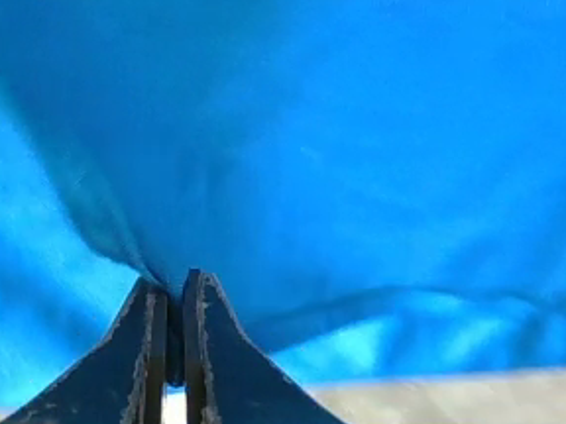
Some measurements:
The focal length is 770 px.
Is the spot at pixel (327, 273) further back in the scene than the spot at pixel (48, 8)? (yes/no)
yes
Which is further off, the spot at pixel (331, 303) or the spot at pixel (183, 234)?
the spot at pixel (331, 303)
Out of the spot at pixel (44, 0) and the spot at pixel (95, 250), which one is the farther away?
the spot at pixel (95, 250)
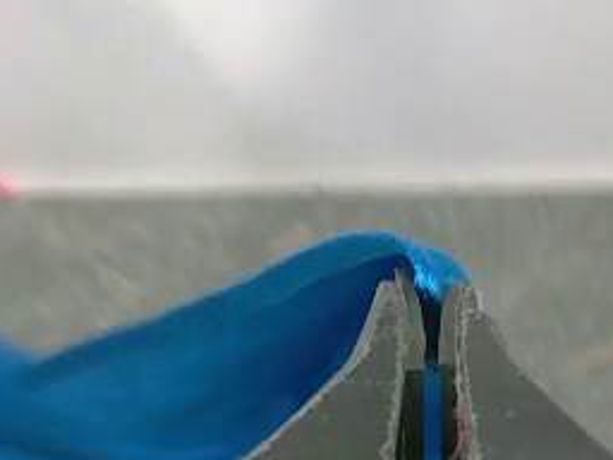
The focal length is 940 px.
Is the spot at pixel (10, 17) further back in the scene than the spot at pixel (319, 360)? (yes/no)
yes
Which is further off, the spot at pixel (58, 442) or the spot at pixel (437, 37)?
the spot at pixel (437, 37)
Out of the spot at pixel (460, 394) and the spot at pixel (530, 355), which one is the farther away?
the spot at pixel (530, 355)
